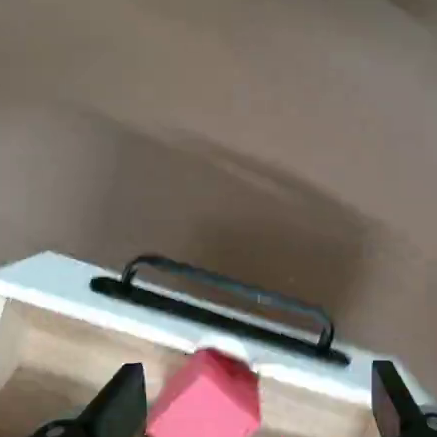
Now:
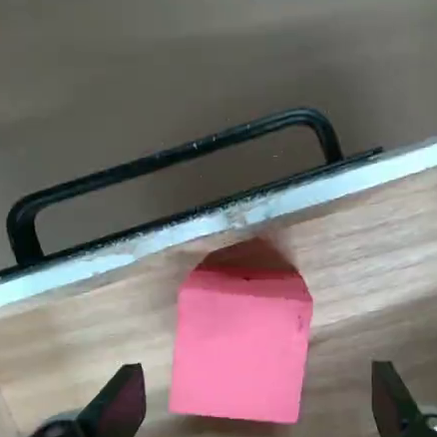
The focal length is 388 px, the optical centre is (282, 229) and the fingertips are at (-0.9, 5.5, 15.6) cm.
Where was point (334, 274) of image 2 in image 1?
[276, 397]
